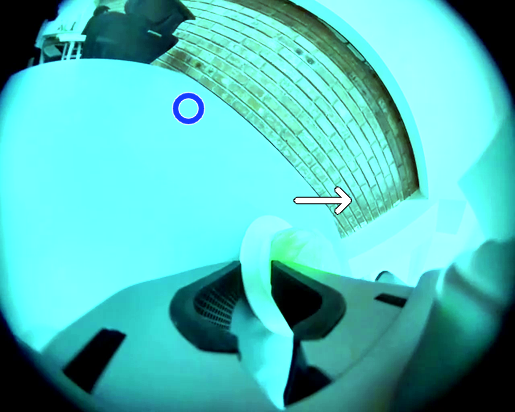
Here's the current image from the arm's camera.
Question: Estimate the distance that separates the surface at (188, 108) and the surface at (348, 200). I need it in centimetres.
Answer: 86.7

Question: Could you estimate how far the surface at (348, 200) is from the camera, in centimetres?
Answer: 65.1

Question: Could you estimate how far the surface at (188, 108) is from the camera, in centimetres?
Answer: 21.7

